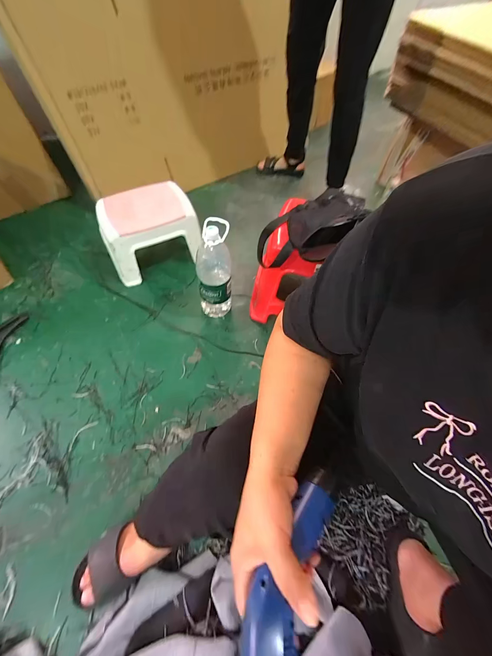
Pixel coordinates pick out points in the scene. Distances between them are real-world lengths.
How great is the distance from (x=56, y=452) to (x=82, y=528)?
0.191m

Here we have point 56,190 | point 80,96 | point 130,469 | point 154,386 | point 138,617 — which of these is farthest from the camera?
point 56,190

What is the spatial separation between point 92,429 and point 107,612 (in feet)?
1.219

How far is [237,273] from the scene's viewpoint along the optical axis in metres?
1.003

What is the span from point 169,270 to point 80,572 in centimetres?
83.2

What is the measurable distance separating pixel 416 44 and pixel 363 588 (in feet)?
4.624

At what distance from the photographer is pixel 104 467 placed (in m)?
0.673

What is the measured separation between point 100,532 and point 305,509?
1.956ft

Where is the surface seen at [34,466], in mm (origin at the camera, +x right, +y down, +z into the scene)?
(-526, 345, 661)

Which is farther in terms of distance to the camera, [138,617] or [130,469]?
[130,469]

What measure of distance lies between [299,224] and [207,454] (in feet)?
1.646

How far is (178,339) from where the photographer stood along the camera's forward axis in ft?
2.805

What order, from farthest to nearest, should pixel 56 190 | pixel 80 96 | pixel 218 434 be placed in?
pixel 56 190 > pixel 80 96 > pixel 218 434

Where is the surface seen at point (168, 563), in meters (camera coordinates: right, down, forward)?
(-0.167, 0.506, 0.571)

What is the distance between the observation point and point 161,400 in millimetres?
756

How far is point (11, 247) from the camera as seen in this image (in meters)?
1.027

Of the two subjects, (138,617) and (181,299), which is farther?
(181,299)

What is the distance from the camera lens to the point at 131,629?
500 mm

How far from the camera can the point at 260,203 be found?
1176 millimetres

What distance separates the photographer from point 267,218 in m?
1.166

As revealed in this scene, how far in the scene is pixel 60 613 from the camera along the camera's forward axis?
536 millimetres

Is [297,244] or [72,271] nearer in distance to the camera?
[297,244]

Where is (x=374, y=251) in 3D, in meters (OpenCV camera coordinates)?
(0.094, -0.056, 0.195)
